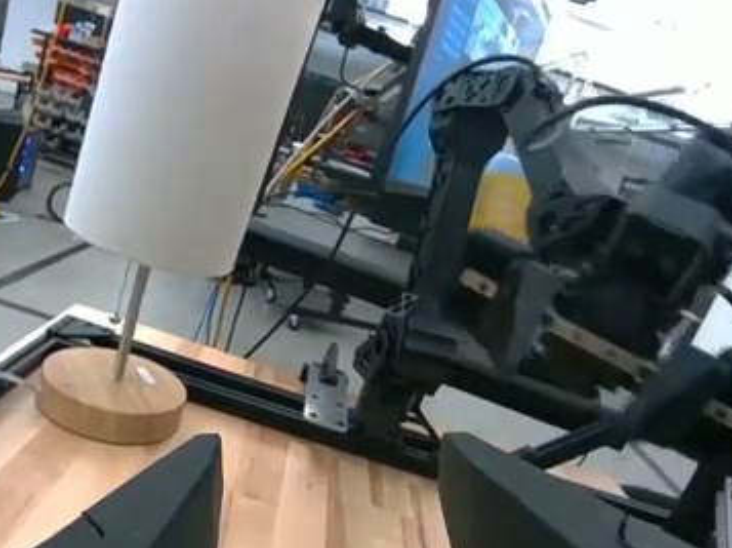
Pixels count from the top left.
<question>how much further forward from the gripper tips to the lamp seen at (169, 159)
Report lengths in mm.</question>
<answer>About 428mm.</answer>
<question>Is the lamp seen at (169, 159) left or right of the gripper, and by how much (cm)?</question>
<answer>9.4cm to the left.</answer>
